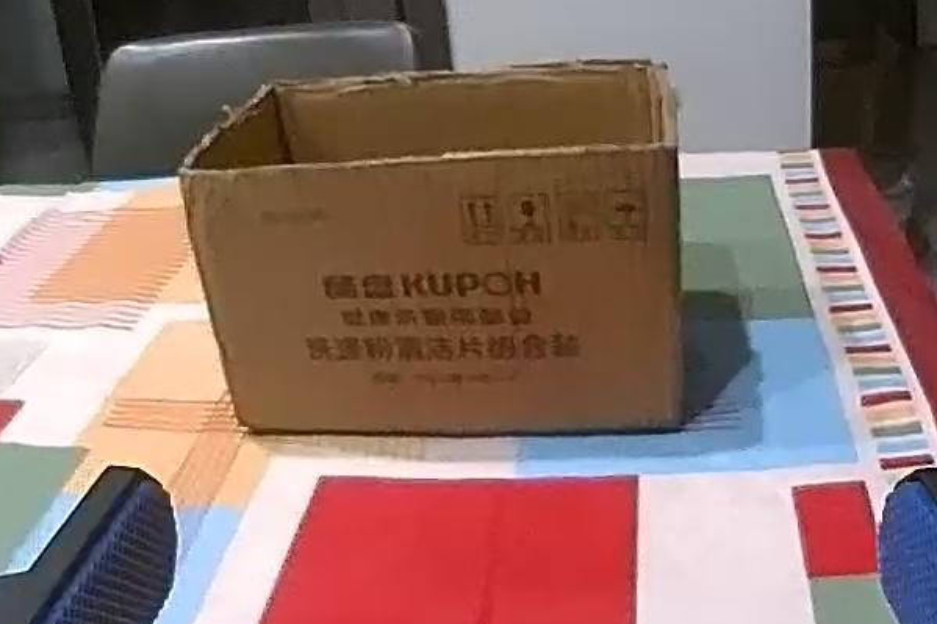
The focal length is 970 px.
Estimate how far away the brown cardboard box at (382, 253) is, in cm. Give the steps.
Real size ≈ 23.1 cm
Opposite edges: (197, 260), (678, 244)
Size in pixels = √((678 - 197)² + (260 - 244)²) = 481 px
Distance from the camera = focal length · real size / size in pixels = 970 · 23.1 / 481 = 46.6 cm
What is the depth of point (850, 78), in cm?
210.6
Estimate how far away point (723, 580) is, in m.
0.378
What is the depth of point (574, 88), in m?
0.553
